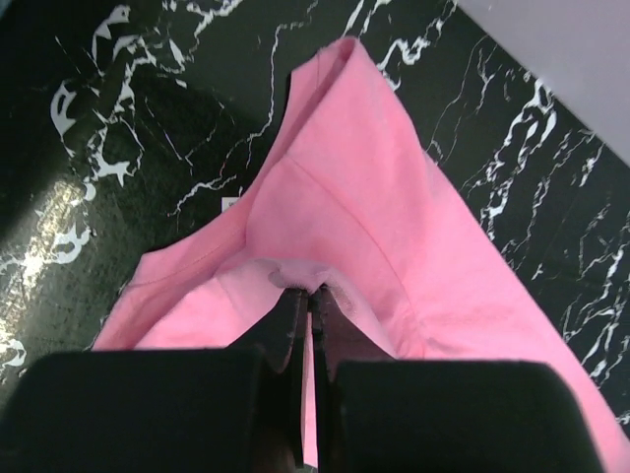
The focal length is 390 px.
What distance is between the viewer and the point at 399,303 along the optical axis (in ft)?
0.953

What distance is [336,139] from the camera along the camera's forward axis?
25.2cm

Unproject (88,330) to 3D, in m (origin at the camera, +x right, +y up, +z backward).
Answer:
(-0.141, -0.056, -0.235)

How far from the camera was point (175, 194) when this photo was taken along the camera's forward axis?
235 mm

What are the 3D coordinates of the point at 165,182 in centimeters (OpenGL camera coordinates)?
(-9.1, 3.5, -23.2)

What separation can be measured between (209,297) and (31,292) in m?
0.101

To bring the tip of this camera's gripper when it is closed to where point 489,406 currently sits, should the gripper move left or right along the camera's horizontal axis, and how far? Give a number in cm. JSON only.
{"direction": "right", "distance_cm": 1.6}

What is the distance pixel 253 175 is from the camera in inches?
9.76

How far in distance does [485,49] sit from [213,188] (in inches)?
8.84

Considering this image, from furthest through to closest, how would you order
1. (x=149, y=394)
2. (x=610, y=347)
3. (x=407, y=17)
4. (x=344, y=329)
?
(x=610, y=347) > (x=407, y=17) > (x=344, y=329) > (x=149, y=394)

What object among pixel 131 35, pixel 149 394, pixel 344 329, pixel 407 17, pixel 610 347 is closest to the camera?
pixel 149 394

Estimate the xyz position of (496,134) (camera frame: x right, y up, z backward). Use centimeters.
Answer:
(14.3, 8.4, -30.2)

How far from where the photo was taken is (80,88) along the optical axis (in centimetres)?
20.8

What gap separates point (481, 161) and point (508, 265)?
97 mm

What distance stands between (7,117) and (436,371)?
253 millimetres

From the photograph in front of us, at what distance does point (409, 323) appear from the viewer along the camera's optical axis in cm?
29.6

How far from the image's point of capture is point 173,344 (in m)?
0.238

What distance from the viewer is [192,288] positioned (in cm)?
23.9

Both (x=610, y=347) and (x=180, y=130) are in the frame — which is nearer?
(x=180, y=130)

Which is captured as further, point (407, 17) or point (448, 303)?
point (448, 303)

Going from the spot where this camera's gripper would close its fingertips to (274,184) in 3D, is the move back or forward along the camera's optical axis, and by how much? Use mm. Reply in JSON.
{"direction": "forward", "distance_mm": 101}

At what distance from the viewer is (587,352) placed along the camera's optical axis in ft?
1.291

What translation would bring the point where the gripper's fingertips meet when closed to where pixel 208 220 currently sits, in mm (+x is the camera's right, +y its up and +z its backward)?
(-67, 32, -95)

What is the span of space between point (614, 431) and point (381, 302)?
349 mm

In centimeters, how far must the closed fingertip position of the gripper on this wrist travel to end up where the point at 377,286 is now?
14.2

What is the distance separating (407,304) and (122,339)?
0.198m

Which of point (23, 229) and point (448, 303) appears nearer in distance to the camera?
point (23, 229)
